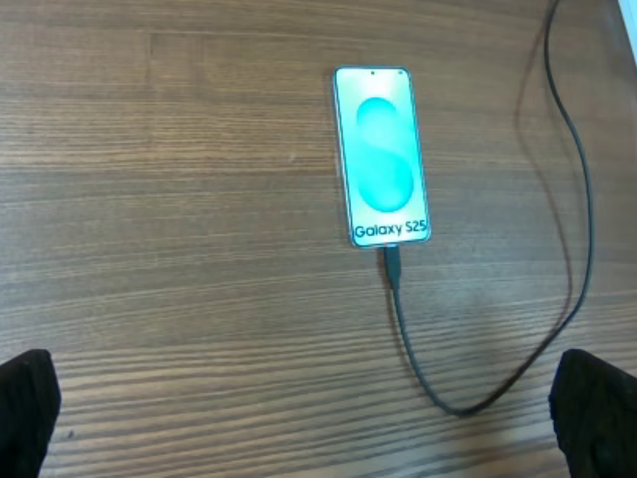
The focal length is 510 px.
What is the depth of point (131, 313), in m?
0.341
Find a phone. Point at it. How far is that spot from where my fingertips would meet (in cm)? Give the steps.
Where the fingertips would meet: pixel (304, 376), depth ~ 9.5 cm
Phone: pixel (376, 110), depth ~ 41.6 cm
Ahead = object depth - fingertip depth = 41.6 - 9.5 = 32.1 cm
Right of the fingertips ~ 5.6 cm
Down from the fingertips ~ -10.3 cm
Total distance = sqrt(ahead**2 + right**2 + down**2) = sqrt(32.1**2 + 5.6**2 + (-10.3)**2) = 34.2 cm
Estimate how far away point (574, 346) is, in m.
0.466
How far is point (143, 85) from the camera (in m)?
0.363
